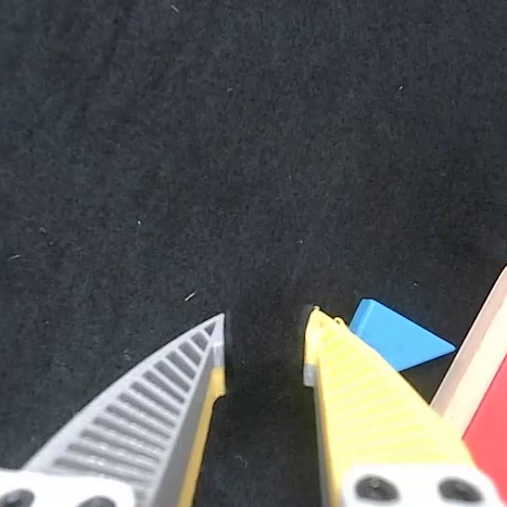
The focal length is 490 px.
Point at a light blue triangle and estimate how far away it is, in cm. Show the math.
Position in the image: (397, 338)
Edge pixels: (354, 315), (430, 360)
Span in pixels = sqrt((430 - 354)^2 + (360 - 315)^2) = 88 px
True span ≈ 2.9 cm
Distance = focal length * true span / span in pixels = 490 * 2.9 / 88 = 16.1 cm
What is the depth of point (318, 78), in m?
0.17
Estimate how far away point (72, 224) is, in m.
0.15
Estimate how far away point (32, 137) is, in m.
0.15
